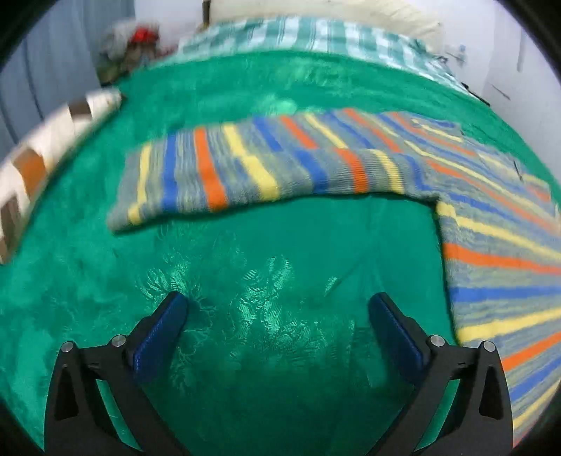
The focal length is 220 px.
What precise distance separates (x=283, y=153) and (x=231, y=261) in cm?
8.5

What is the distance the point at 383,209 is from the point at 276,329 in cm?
10.2

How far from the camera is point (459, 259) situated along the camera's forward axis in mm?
105

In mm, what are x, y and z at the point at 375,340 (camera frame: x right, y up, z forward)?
(49, -54, 91)

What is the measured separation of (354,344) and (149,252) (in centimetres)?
12.7

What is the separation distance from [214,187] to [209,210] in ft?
0.051

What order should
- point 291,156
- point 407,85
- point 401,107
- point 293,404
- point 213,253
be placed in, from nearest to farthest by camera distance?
point 293,404, point 213,253, point 291,156, point 401,107, point 407,85

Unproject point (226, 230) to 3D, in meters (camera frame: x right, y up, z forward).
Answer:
(-0.030, 0.002, 0.125)

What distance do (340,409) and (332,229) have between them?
0.099 metres

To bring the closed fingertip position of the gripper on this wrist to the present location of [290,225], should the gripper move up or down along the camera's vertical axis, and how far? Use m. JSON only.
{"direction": "up", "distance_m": 0.039}

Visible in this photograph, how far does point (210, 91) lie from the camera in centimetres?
26.8

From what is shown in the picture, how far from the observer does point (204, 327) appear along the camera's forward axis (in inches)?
3.81

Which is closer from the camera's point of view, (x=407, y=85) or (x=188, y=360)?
(x=188, y=360)

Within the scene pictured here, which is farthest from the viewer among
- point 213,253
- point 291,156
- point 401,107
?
point 401,107

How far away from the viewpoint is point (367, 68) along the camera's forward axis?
0.401 m

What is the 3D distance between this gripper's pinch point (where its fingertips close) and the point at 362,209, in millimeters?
75

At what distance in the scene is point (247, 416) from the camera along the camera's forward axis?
0.240ft

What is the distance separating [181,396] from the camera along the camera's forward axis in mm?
76

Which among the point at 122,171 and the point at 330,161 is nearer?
the point at 330,161

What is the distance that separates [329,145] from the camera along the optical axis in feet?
0.524

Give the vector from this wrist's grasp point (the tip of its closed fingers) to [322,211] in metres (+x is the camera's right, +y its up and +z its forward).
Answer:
(0.028, 0.048, 0.001)

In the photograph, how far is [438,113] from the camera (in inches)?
10.05

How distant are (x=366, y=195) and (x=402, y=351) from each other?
104 mm

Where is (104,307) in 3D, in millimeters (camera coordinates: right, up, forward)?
(-108, -47, 97)

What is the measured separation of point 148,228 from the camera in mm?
127

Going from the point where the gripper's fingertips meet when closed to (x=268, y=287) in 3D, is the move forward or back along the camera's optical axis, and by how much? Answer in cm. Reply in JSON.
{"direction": "back", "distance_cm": 2.3}

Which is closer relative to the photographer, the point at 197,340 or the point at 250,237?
the point at 197,340
